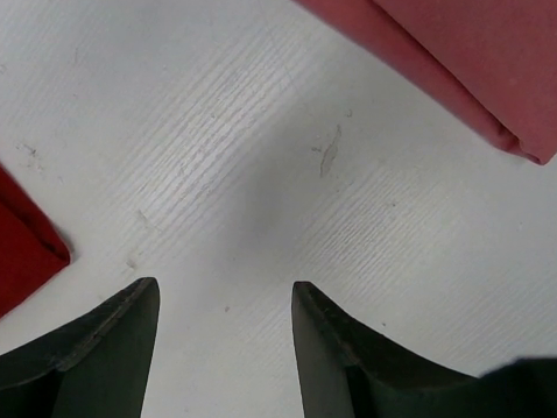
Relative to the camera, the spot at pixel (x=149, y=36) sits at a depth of 0.244 m.
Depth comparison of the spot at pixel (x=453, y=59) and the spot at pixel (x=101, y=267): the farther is the spot at pixel (x=101, y=267).
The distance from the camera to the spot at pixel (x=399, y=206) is 0.261 m.
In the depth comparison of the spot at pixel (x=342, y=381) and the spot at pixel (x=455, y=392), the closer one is the spot at pixel (x=455, y=392).
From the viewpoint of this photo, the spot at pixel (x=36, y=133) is 0.251 m away.
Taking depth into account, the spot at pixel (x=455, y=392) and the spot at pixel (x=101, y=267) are 0.255 m apart.
